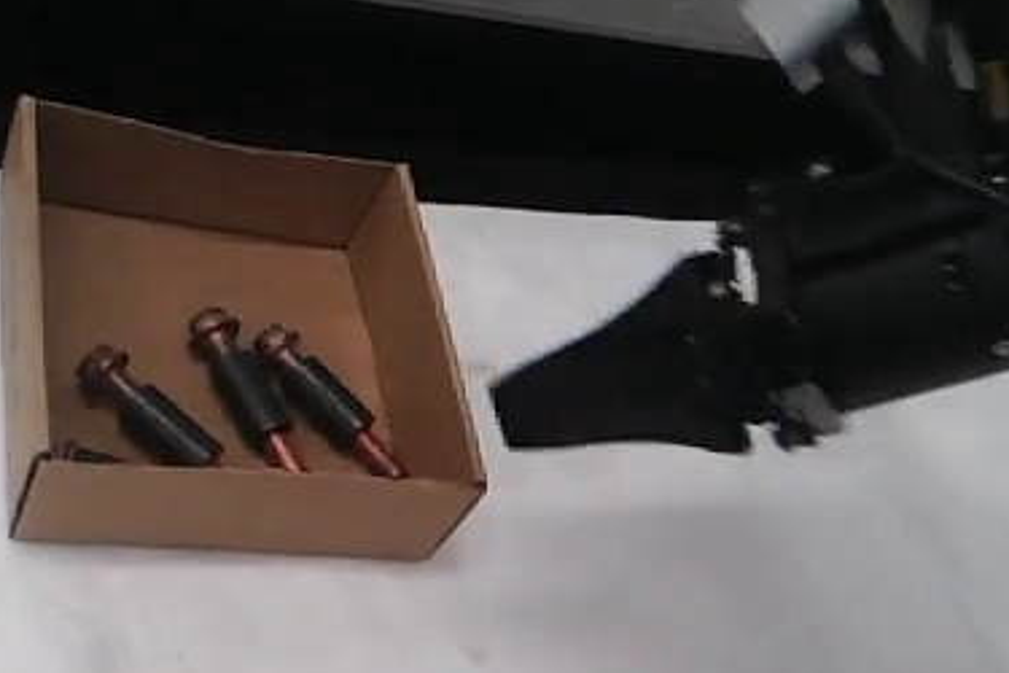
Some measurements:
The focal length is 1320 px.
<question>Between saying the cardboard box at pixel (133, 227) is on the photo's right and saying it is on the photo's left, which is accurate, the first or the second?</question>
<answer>the second</answer>
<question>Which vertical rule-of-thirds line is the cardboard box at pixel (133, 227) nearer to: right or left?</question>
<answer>left</answer>
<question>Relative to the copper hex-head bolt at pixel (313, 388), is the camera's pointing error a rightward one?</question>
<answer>yes</answer>
